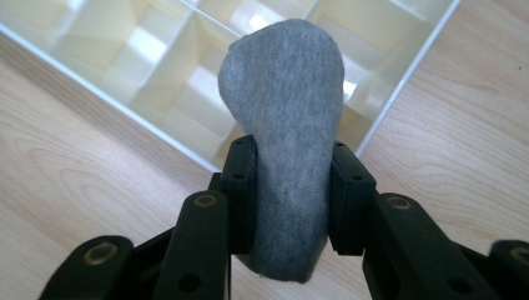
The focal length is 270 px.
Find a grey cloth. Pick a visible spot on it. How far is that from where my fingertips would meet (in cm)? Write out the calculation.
Where the fingertips would meet: at (285, 165), depth ≈ 11.2 cm
Grey cloth: at (281, 69), depth ≈ 8.2 cm
Forward = object depth - fingertip depth = 8.2 - 11.2 = -3.0 cm
Right of the fingertips ≈ -0.4 cm
Down from the fingertips ≈ -3.1 cm
Distance = √(forward² + right² + down²) = √((-3.0)² + (-0.4)² + (-3.1)²) = 4.3 cm
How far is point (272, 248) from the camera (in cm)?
8.1
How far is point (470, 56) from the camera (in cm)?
19.5
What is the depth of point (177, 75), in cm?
18.3
